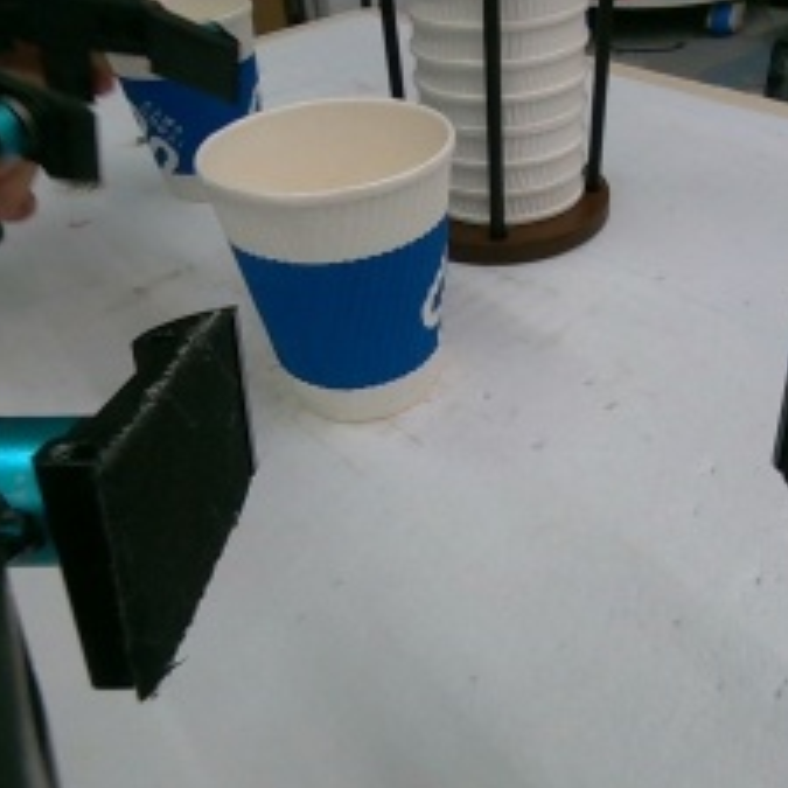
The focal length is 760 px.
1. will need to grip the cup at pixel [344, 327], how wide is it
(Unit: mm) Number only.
64
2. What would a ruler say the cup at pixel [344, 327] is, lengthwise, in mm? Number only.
108
